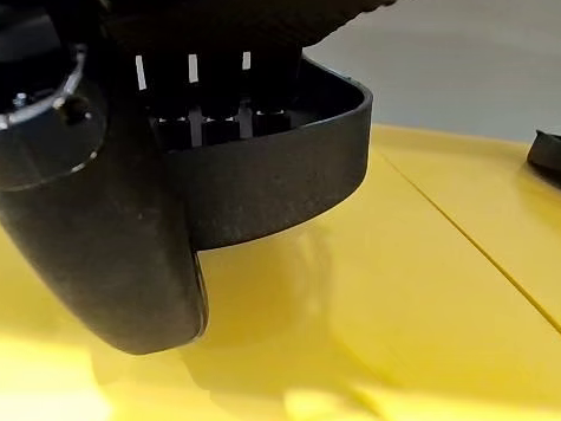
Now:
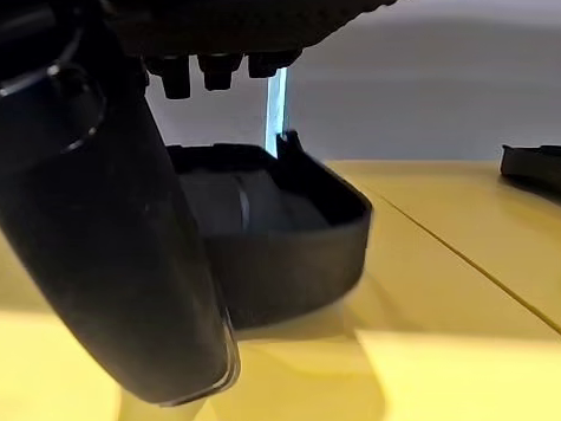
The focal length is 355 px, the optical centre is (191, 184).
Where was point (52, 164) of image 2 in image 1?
on the gripper
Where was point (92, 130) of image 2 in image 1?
on the gripper
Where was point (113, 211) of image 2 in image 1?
on the gripper
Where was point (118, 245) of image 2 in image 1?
on the gripper
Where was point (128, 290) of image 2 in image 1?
on the gripper
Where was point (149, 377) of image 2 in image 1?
on the gripper
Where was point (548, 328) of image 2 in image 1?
out of view
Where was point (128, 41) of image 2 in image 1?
on the gripper
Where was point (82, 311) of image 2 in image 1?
on the gripper
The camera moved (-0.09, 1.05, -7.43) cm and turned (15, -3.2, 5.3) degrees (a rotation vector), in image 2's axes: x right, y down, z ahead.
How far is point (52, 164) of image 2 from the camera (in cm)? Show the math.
Same point in image 1: it moves with the camera, so can't triangulate
Depth: about 5.3 cm
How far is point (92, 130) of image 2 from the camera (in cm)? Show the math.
Same point in image 1: it moves with the camera, so can't triangulate
Depth: about 5.4 cm
